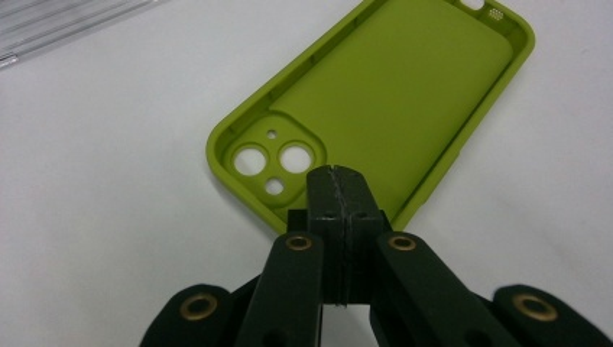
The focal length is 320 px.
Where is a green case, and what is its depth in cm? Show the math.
Position in the image: (375, 104)
Opposite edges: (316, 44), (444, 173)
Span in the image = sqrt((444 - 316)^2 + (173 - 44)^2) = 182 px
True span: about 7.7 cm
Depth = focal length * true span / span in the image = 320 * 7.7 / 182 = 13.5 cm
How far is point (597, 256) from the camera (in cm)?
12.1
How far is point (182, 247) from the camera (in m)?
0.111
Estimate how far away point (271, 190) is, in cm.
12.1
